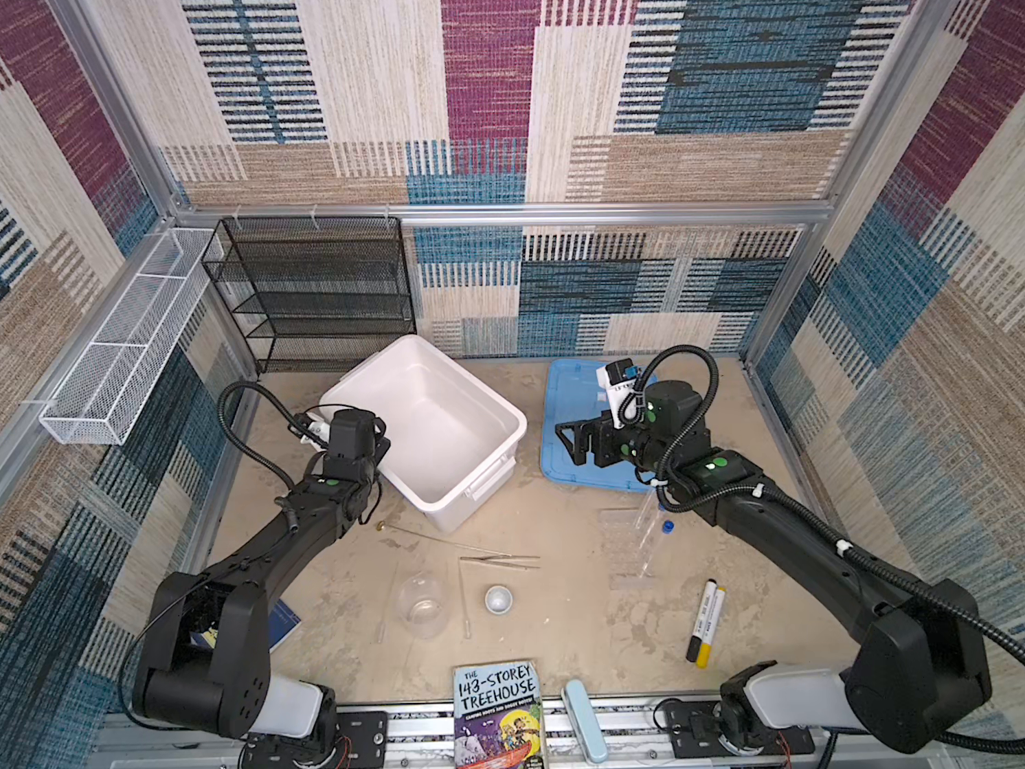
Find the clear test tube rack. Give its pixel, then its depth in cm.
(633, 559), 90.9 cm
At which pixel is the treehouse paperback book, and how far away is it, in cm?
(496, 696), 75.7 cm
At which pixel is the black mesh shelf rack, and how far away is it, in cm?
(286, 282), 110.6 cm
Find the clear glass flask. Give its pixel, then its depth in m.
(424, 603), 0.885 m
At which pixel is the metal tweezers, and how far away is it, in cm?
(504, 560), 91.8 cm
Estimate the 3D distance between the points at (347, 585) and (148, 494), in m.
0.368
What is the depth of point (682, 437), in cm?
62.2
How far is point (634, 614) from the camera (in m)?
0.861
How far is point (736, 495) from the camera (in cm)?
55.8
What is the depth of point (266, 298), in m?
1.116
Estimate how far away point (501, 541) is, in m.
0.949
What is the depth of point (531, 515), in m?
0.965
